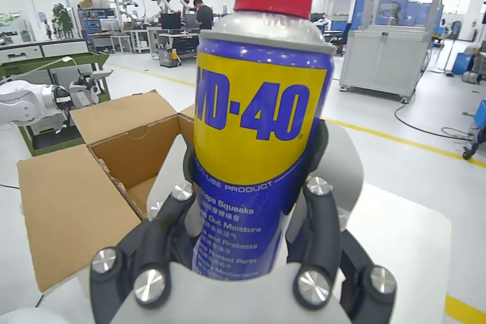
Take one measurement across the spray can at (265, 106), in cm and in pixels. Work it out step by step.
Physical size ≈ 5.6 cm
Edges: (195, 100), (321, 111)
Size in pixels = sqrt((321 - 195)^2 + (111 - 100)^2) = 126 px
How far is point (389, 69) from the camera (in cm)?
281.3
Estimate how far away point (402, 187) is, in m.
1.439
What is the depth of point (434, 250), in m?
0.393
